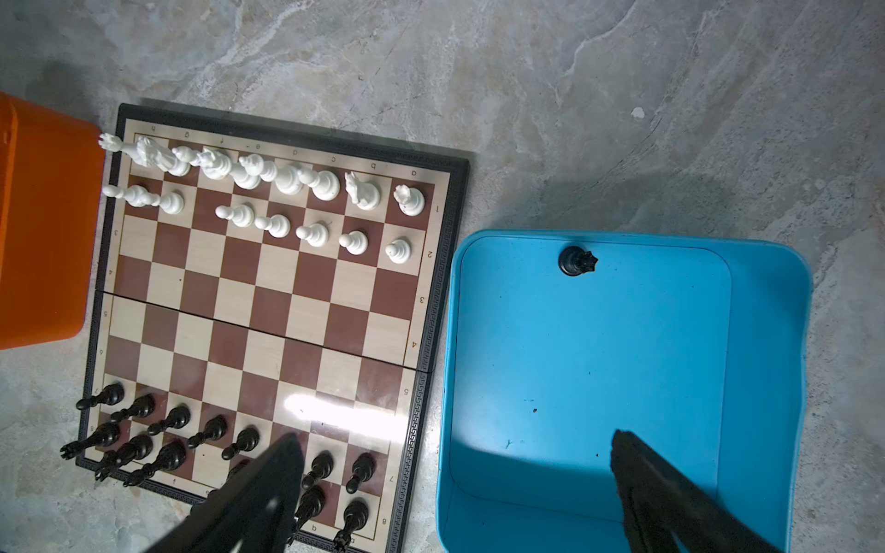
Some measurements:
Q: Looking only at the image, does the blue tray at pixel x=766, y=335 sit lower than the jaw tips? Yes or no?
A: no
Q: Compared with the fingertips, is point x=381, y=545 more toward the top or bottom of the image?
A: bottom
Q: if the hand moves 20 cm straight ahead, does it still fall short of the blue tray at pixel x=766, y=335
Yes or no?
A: no
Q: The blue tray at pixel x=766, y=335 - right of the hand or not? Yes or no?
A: yes
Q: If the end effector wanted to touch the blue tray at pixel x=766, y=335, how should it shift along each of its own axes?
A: right 17.9 cm, down 2.3 cm and forward 8.0 cm
